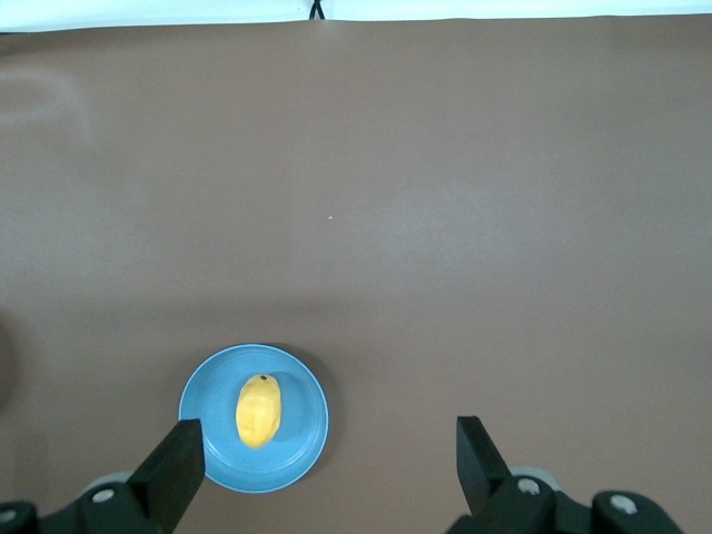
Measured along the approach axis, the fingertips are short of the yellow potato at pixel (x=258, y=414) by 339 millimeters.
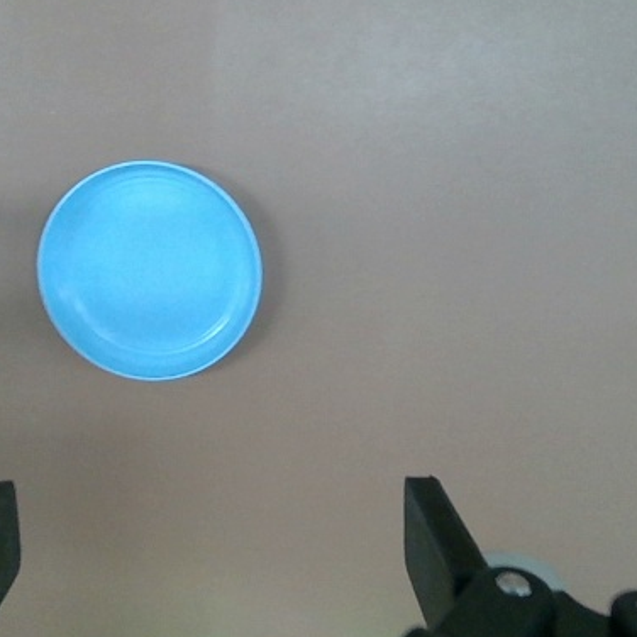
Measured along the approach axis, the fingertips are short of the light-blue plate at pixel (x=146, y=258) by 433 millimeters.
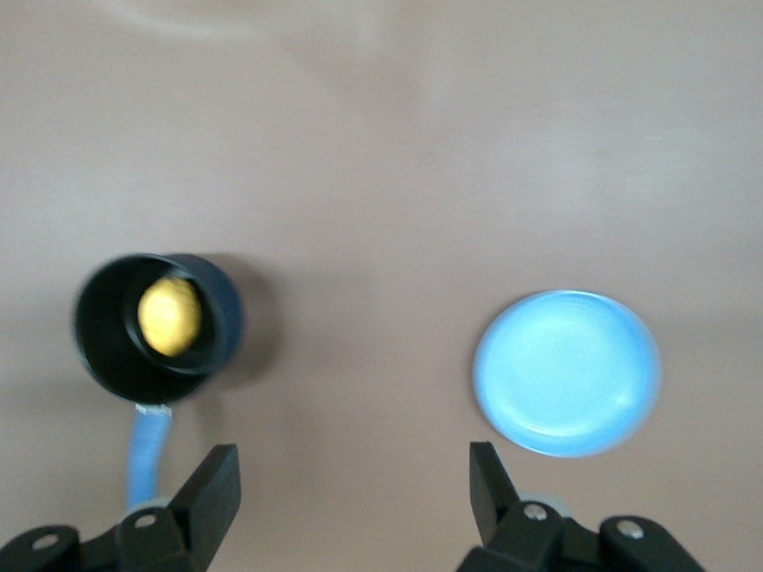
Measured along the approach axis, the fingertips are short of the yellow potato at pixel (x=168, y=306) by 361 millimeters.
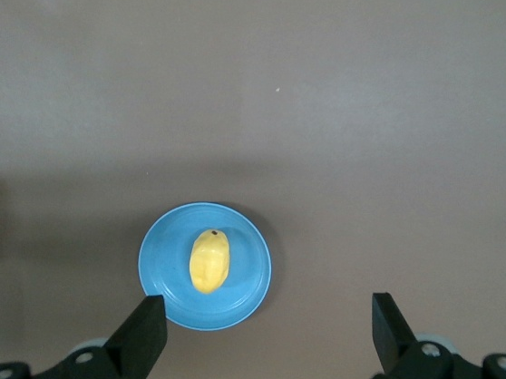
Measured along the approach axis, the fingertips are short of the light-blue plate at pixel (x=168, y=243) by 363 millimeters.
